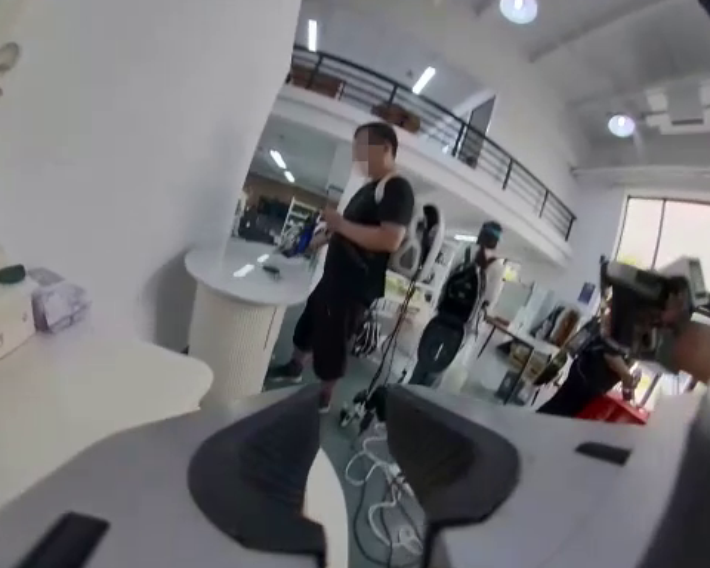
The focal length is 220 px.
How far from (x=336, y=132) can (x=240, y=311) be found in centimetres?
334.7

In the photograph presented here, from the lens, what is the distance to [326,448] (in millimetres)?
1077

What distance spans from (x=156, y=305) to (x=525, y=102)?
268.78 inches

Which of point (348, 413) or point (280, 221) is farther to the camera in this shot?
point (280, 221)

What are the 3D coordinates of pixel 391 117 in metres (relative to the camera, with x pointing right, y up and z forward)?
(0.666, 3.009, 3.426)

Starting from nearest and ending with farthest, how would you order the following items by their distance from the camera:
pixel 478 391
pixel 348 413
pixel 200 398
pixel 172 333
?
pixel 200 398, pixel 172 333, pixel 348 413, pixel 478 391

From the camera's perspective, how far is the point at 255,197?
24.643 feet

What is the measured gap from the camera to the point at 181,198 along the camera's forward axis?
711 millimetres

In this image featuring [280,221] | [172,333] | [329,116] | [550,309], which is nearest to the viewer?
[172,333]

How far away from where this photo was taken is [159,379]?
0.271 metres

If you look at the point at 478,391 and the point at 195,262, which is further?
the point at 478,391

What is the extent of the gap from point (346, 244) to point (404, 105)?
4110 mm

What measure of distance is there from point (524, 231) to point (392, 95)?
368.9 cm

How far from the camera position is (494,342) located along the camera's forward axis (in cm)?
458.8

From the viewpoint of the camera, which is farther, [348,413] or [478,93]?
[478,93]

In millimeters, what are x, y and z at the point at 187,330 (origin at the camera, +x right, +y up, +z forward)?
(-1027, -294, 1164)

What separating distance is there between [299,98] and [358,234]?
324.4 cm

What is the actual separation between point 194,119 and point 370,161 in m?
0.788

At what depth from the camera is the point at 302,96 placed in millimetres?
2731

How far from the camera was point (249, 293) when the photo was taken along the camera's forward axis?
2.489 ft

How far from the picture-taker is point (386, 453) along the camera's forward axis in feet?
3.836

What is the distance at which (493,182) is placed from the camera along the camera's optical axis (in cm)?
381.4

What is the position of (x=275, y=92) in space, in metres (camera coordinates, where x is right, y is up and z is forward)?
(-0.532, 1.293, 1.166)
